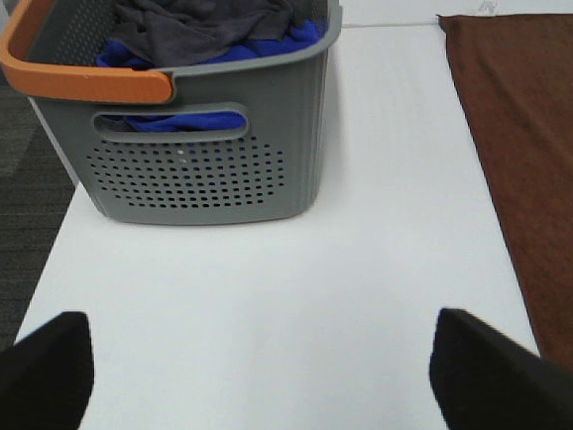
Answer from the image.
For a straight-on approach to the orange handle at (65, 75), shift the end effector 134 mm left and 42 mm up.
The gripper's remaining advance to be level with the orange handle at (65, 75) is 259 mm.
